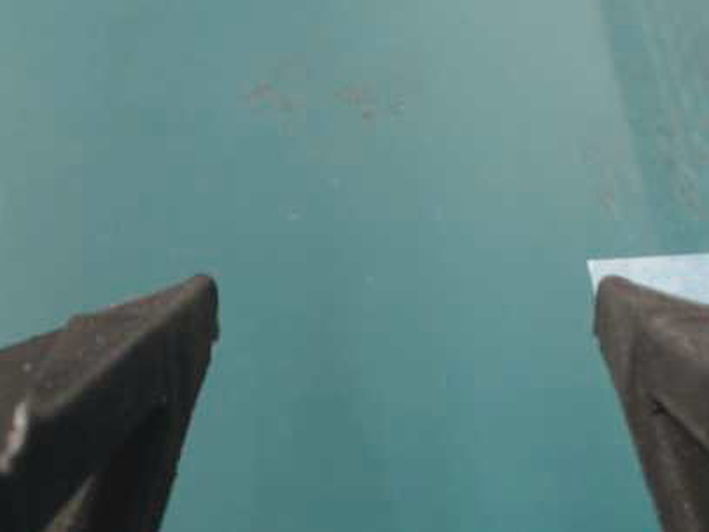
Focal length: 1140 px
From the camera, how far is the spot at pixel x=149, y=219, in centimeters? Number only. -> 32.7
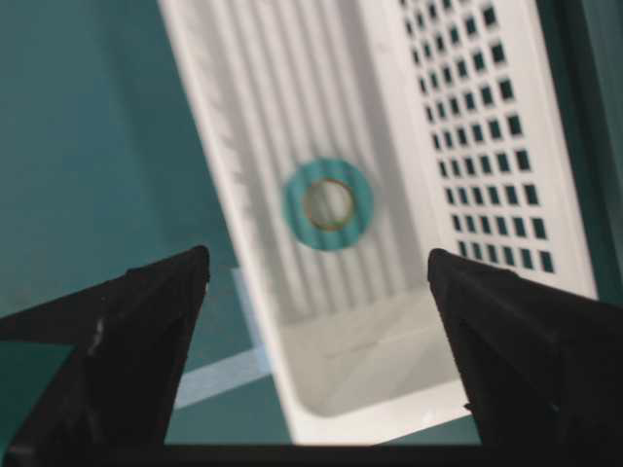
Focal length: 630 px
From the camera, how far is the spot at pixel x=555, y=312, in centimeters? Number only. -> 10.3
